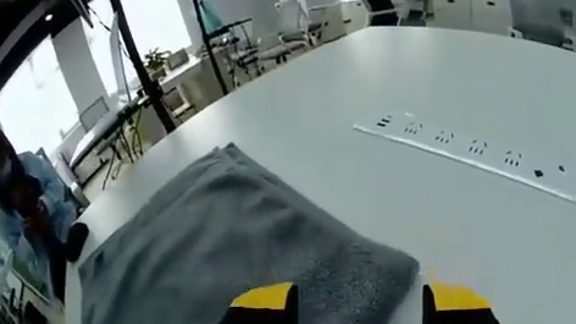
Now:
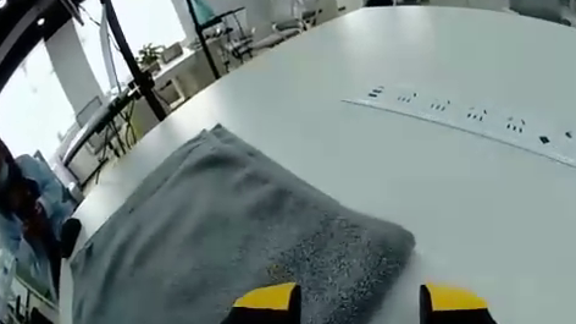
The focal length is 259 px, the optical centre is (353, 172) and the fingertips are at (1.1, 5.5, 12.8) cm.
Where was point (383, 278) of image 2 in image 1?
[391, 300]
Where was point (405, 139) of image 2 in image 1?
[411, 171]
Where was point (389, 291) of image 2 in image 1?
[395, 312]
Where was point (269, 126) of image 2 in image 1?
[281, 150]
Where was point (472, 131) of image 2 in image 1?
[473, 164]
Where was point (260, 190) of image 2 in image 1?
[277, 213]
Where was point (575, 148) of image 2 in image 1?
[568, 182]
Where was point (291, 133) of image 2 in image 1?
[303, 159]
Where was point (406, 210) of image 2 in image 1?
[416, 240]
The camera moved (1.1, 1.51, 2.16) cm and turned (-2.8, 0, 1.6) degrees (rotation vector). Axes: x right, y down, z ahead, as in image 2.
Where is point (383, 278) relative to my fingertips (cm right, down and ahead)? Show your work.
In image 1: (391, 300)
Lens distortion: too large to triangulate
Depth ≈ 14.3 cm
Right of the camera ≈ 1.8 cm
Down from the camera ≈ 6.3 cm
Offset = (right, down, depth) - fingertips = (1.8, 6.3, 14.3) - (1.1, 5.5, 12.8) = (0.7, 0.8, 1.5) cm
If I closed now, would that point be between the fingertips? no
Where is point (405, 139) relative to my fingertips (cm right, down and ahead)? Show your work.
In image 1: (411, 171)
Lens distortion: small
Corrected for the turn = (411, 171) rotated by (2.8, 0, -1.6) degrees = (411, 157)
Shift in y = 157 - 139 = 18 px
Pixels from centre = 157 - 172 = -15 px
Depth = (focal length * move down - pixels from centre * move ahead) / shift = (259 * 1.51 - (-15) * 2.16) / 18 = (391.09 - (-32.4)) / 18 = 423.49 / 18 = 23.5 cm
Right of the camera = (x - centre x) * depth / focal length = (405 - 353) * 23.5 / 259 = 4.7 cm
Down from the camera = (y - centre y) * depth / focal length = (139 - 172) * 23.5 / 259 = -3.0 cm
Offset = (right, down, depth) - fingertips = (4.7, -3.0, 23.5) - (1.1, 5.5, 12.8) = (3.6, -8.5, 10.7) cm
If I closed now, would that point be between the fingertips? no
